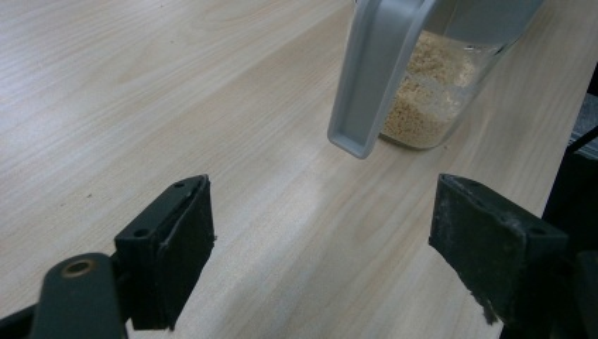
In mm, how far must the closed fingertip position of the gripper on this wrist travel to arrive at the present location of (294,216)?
39

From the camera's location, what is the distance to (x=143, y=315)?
2.56 inches

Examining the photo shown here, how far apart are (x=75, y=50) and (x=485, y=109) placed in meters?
0.280

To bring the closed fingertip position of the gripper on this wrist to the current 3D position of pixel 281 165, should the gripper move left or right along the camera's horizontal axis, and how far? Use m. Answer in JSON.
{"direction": "left", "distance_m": 0.019}

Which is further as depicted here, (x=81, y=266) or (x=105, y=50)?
(x=105, y=50)

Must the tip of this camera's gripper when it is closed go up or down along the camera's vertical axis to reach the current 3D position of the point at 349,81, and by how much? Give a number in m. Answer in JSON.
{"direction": "up", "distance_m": 0.042}

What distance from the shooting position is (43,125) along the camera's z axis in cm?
16.9

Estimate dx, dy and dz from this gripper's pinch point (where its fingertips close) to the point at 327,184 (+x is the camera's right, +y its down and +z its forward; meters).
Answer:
(0.005, 0.000, 0.045)

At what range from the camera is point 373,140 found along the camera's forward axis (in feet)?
0.434

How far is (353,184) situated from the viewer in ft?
0.524

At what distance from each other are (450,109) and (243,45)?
0.491 feet

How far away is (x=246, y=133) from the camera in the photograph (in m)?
0.175

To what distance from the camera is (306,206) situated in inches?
5.93

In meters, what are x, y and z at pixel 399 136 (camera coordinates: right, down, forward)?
(0.055, -0.018, 0.166)

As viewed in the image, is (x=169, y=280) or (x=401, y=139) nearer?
(x=169, y=280)

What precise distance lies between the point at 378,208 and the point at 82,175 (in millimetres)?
149

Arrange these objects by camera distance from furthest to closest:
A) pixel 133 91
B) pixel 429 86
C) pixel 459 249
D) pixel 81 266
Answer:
pixel 133 91, pixel 429 86, pixel 459 249, pixel 81 266

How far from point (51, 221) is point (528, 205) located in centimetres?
23.3

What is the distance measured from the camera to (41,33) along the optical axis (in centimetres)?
21.7

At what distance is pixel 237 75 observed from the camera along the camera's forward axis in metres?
0.203

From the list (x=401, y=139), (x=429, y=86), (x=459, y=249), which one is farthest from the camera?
(x=401, y=139)

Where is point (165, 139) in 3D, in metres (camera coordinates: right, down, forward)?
(-0.074, -0.017, 0.169)

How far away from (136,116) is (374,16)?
0.468 feet

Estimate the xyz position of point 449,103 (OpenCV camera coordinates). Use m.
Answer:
(0.071, -0.031, 0.144)

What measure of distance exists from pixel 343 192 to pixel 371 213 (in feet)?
0.057

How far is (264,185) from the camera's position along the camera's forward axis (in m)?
0.156
